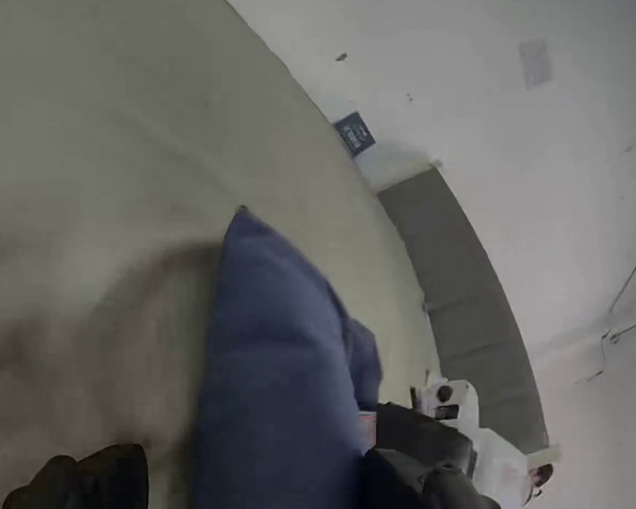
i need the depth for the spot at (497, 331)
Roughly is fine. 33 inches
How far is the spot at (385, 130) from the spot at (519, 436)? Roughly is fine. 46 inches
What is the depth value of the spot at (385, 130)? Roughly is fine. 49 inches
